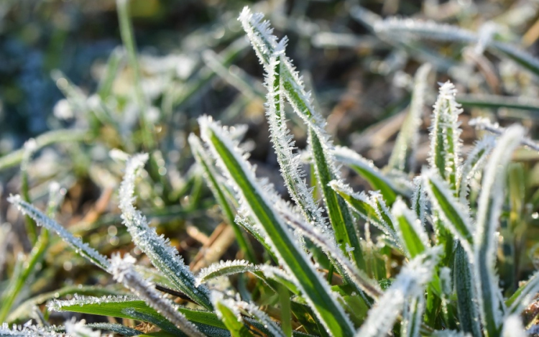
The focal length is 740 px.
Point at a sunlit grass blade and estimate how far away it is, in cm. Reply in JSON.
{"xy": [310, 119], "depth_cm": 16.5}
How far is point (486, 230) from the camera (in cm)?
13.8
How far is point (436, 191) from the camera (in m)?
0.144
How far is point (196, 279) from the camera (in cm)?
16.5
